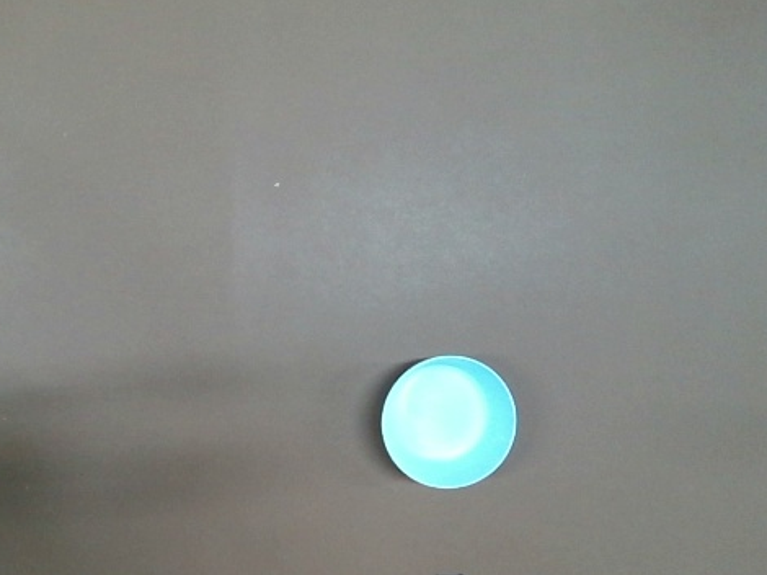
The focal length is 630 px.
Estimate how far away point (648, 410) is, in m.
0.594
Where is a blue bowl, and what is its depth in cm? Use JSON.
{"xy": [447, 414], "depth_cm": 59.2}
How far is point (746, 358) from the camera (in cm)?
58.8
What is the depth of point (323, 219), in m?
0.583
